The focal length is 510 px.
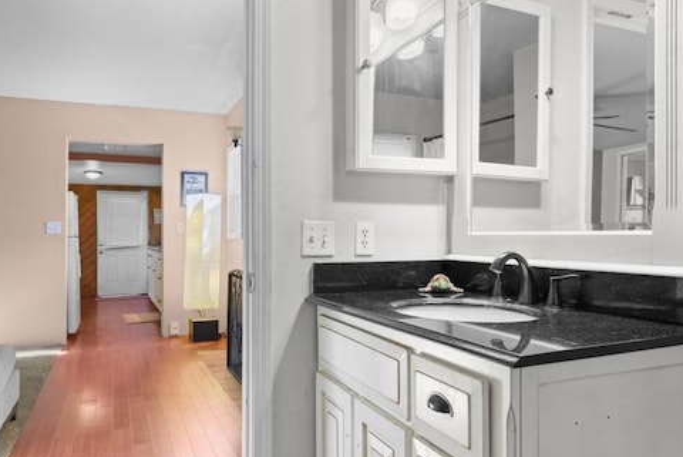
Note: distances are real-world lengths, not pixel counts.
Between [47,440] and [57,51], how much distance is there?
2.76m

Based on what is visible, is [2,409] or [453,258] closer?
[453,258]

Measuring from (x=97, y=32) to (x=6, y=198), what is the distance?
2312 mm

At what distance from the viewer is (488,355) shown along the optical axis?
0.88 metres

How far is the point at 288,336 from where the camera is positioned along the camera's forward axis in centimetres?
167

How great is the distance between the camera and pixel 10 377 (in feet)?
9.44

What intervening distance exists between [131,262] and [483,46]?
903 centimetres

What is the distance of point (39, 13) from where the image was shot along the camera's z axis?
3.15 metres

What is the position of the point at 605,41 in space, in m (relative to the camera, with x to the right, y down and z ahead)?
(0.71, -0.50, 1.39)

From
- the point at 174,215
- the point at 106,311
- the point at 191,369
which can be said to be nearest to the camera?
the point at 191,369

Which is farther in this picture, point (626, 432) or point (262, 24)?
point (262, 24)

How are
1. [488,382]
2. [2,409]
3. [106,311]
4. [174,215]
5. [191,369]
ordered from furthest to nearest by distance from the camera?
[106,311]
[174,215]
[191,369]
[2,409]
[488,382]

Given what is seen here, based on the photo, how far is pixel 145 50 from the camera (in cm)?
380

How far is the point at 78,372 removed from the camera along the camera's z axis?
403cm

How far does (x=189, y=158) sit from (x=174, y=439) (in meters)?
3.46

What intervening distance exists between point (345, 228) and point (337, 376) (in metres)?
0.51

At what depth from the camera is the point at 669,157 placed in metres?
1.17

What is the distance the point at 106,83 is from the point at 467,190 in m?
3.88

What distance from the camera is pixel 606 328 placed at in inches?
42.7

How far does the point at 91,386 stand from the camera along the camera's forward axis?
12.0 feet

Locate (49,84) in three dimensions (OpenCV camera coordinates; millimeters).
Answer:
(-2611, -1279, 4537)

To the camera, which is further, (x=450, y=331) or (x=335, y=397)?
(x=335, y=397)

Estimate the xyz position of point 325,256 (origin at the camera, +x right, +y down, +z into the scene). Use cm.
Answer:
(-6, 10, 172)
